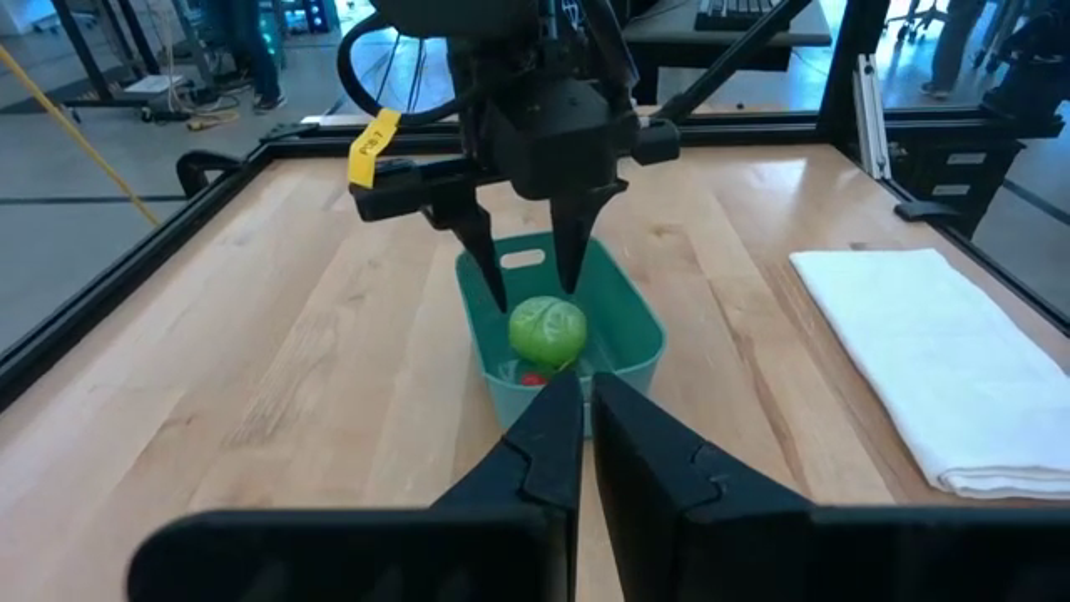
open gripper how much for the light green round toy?
a) 219 mm
b) 48 mm
c) 102 mm
d) 22 mm
=> b
depth from camera for the light green round toy
a) 636 mm
b) 333 mm
c) 174 mm
=> b
